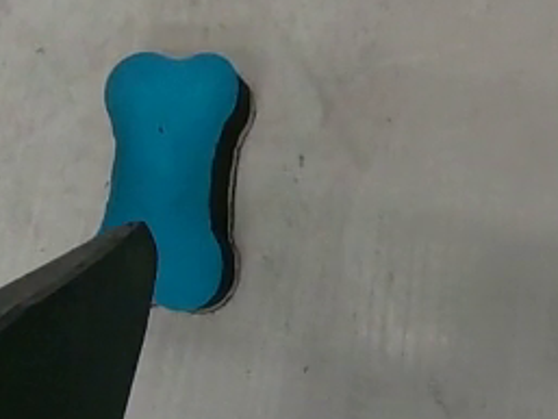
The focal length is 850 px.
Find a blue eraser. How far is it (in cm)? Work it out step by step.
Pixel: (179, 111)
Edges: (174, 309), (178, 59)
Size in the image = sqrt((178 - 174)^2 + (309 - 59)^2) = 250 px
Real size: about 7.0 cm
Depth = focal length * real size / size in the image = 850 * 7.0 / 250 = 23.8 cm
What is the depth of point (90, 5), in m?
0.272
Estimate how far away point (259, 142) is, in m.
0.253
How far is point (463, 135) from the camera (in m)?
0.247
